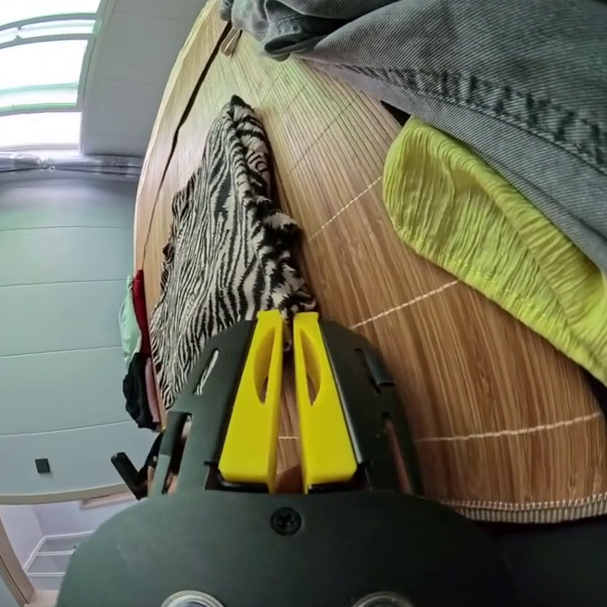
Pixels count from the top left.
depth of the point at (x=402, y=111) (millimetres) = 99
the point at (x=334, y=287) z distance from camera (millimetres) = 149
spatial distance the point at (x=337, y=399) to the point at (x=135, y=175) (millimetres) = 2287
